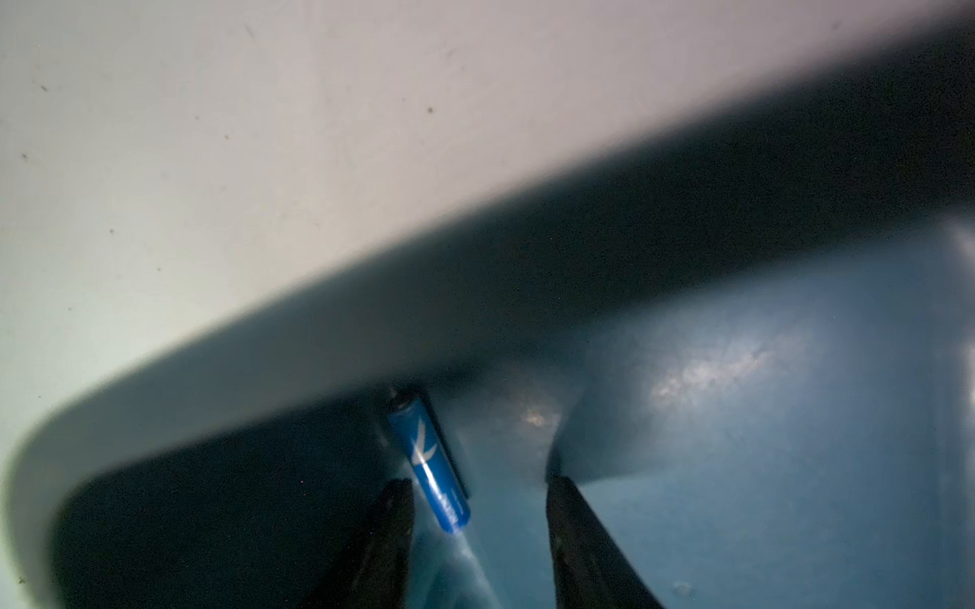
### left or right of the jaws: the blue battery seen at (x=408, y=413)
Left

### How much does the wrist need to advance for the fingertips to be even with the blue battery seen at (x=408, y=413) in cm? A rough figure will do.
1 cm

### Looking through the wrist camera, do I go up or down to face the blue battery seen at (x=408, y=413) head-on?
Up

